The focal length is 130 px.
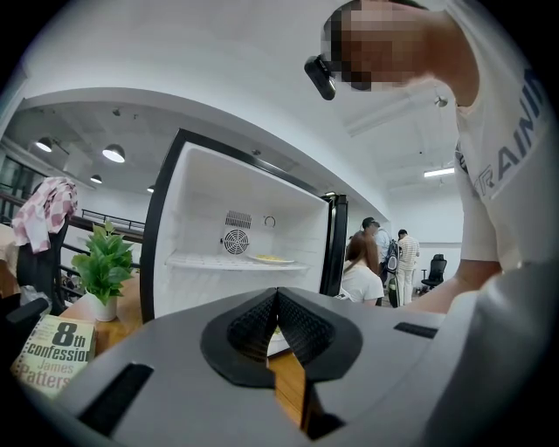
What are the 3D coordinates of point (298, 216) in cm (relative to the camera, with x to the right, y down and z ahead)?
(7.5, -2.4, 44.9)

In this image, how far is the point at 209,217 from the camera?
1.235 feet

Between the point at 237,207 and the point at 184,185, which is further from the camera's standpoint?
the point at 237,207

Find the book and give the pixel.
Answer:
(59, 349)

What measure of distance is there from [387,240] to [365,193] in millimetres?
1527

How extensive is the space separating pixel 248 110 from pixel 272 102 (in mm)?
415

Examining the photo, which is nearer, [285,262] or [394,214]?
[285,262]

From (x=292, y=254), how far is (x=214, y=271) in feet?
0.856

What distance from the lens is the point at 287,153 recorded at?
4.881 feet

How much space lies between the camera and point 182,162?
171mm

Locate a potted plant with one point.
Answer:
(105, 262)

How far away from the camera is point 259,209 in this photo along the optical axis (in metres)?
0.462

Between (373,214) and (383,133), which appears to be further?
(373,214)

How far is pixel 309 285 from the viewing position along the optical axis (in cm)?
36.3

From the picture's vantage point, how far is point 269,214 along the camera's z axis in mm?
496

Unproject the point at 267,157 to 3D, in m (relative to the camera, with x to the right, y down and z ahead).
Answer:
(-0.205, -1.543, 2.862)

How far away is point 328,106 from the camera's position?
1.810 m

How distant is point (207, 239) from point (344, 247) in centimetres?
40.5

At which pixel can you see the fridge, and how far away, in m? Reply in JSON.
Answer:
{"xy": [210, 218], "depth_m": 0.378}

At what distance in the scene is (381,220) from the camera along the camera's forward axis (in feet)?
11.567
